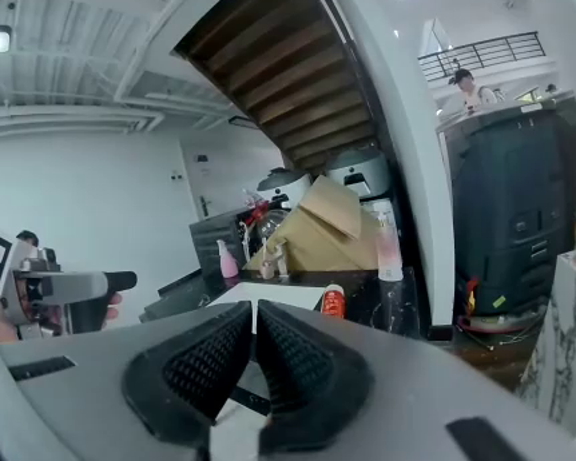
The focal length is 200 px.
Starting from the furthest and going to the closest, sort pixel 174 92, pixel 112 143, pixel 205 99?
pixel 205 99 → pixel 174 92 → pixel 112 143

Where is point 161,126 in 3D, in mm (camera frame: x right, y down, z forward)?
(-1859, -1511, 2336)

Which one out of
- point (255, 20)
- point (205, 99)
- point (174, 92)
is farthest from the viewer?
point (205, 99)

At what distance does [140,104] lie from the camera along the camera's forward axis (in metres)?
1.61

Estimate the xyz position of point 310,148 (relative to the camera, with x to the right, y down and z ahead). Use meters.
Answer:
(0.349, -1.156, 2.739)

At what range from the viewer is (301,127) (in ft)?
7.93

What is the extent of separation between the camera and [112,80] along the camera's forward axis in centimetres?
123.9

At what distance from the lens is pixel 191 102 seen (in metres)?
2.04

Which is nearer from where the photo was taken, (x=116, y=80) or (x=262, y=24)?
(x=262, y=24)

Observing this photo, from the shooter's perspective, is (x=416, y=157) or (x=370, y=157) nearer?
(x=416, y=157)

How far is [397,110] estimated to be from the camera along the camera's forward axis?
920 mm

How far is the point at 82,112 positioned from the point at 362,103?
120.12 inches

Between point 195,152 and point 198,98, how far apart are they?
900 millimetres

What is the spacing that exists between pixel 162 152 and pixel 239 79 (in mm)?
1594

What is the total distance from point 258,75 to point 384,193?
161.6 centimetres

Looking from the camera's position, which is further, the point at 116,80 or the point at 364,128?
the point at 364,128

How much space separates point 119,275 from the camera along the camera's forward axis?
220 mm

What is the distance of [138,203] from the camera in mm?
2099

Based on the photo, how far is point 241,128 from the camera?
3593 millimetres

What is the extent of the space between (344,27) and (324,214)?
82.19 inches

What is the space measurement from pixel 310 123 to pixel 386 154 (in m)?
1.06

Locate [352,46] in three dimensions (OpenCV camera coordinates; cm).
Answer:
(75.7, -188.1, 157.3)

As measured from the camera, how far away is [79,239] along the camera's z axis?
58.86 inches
